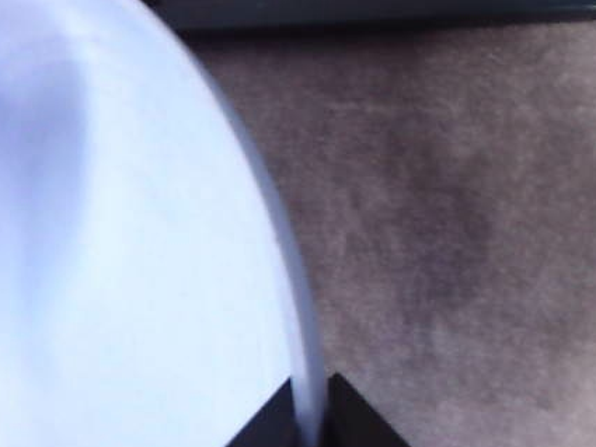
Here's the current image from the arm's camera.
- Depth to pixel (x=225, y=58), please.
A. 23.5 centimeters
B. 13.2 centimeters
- A
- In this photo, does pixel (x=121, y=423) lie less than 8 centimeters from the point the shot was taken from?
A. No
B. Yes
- A
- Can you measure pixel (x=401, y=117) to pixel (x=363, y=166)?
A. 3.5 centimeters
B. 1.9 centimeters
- B
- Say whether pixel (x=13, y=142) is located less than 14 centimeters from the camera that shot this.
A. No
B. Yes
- A
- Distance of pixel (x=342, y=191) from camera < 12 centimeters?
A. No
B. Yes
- A
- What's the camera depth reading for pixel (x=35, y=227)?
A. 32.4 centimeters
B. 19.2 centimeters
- B
